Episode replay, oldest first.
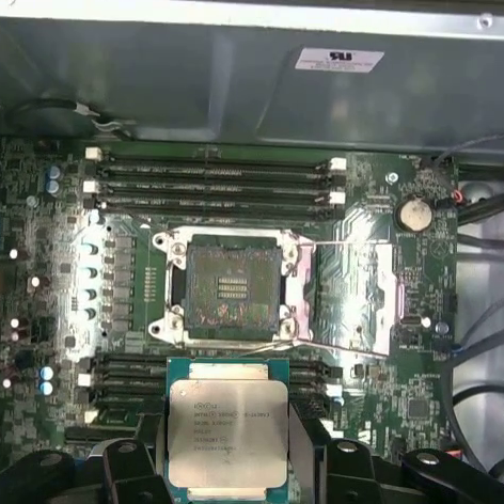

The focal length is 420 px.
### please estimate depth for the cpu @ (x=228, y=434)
Approx. 5.7 in.

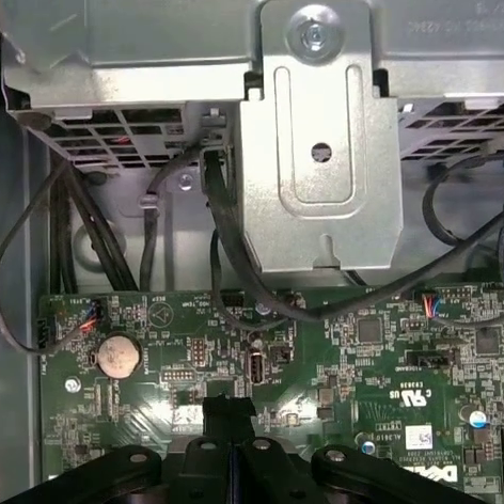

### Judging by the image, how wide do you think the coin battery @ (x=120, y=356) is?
Approx. 0.8 in.

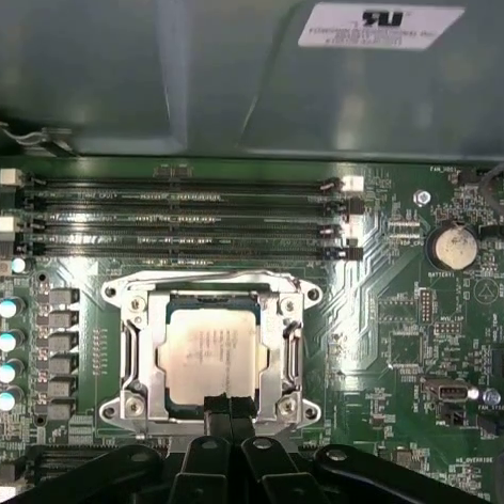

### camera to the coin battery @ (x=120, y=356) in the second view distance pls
Approx. 8.0 in.

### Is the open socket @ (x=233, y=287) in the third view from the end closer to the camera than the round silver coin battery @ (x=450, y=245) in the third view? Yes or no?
No.

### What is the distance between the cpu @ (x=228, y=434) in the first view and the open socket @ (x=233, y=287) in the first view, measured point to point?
Approx. 5.0 in.

